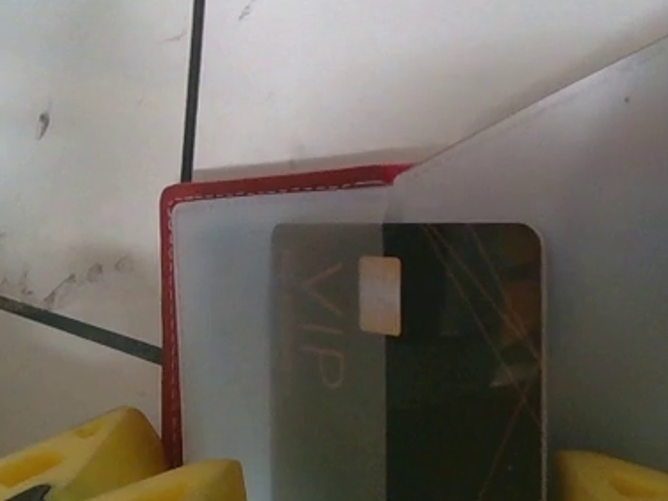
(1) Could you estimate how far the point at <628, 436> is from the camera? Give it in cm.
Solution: 8.9 cm
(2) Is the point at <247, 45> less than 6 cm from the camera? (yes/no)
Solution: no
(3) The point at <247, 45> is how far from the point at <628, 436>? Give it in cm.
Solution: 10.0 cm
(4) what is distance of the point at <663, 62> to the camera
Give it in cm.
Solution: 8.6 cm
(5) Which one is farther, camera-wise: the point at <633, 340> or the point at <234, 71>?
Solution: the point at <234, 71>
